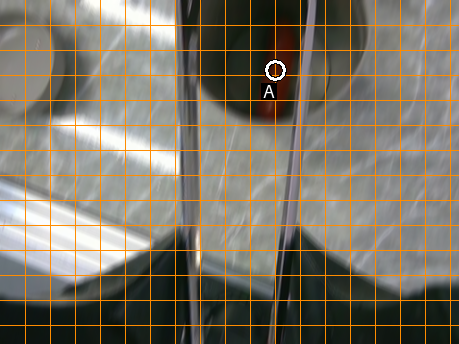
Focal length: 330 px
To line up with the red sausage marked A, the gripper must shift right.
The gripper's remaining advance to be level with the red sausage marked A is 8.1 in.
